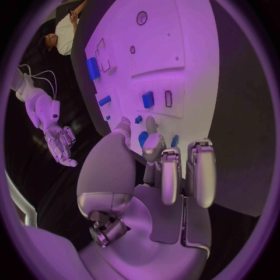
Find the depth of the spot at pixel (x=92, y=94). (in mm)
337mm

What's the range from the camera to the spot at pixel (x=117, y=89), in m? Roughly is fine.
0.21m

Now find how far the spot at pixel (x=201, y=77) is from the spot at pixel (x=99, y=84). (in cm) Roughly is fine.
31cm

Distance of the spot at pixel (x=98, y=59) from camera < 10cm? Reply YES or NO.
NO

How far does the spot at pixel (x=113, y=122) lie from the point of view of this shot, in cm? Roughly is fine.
29cm

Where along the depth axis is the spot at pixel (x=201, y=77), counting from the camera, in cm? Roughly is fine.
8cm

